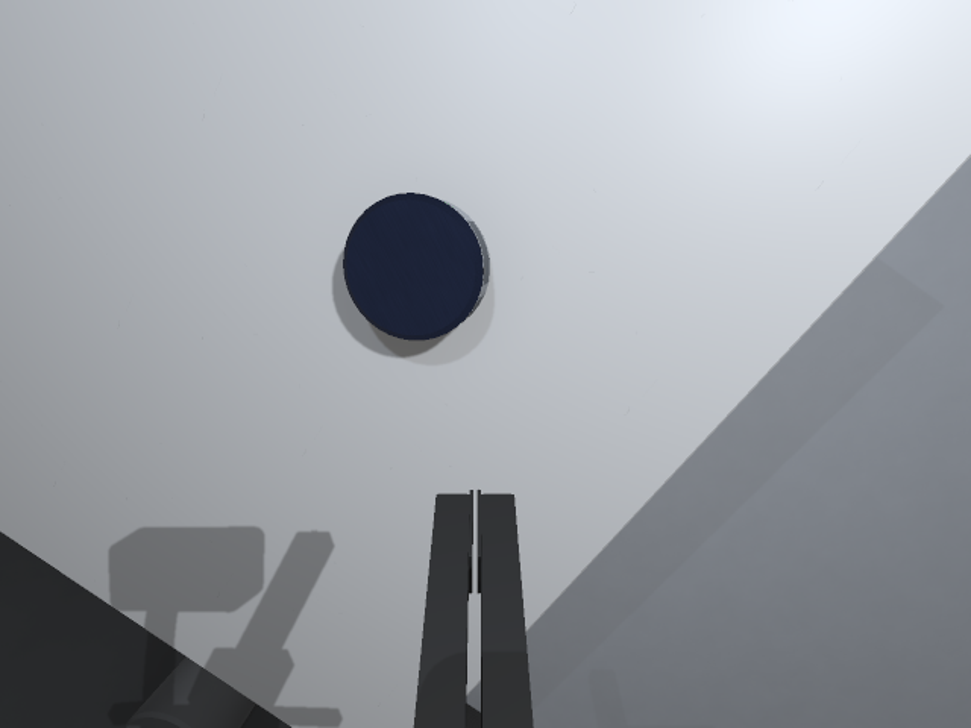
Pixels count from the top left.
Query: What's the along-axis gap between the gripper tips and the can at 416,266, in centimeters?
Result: 18
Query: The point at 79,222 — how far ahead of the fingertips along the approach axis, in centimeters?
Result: 26
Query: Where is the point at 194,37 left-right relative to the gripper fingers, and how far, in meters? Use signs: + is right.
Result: -0.17
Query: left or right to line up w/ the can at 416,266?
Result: left
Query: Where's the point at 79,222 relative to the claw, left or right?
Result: left
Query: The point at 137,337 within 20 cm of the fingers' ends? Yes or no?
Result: No
